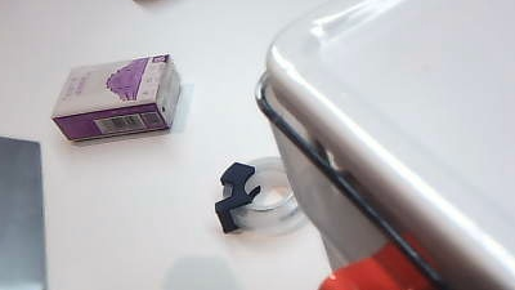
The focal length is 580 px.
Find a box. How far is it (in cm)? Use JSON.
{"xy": [117, 98], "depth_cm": 38.5}
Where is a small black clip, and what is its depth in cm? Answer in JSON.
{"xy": [236, 195], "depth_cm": 32.1}
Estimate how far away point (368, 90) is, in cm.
13.3
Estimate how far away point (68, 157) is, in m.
0.40
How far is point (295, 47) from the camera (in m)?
0.15
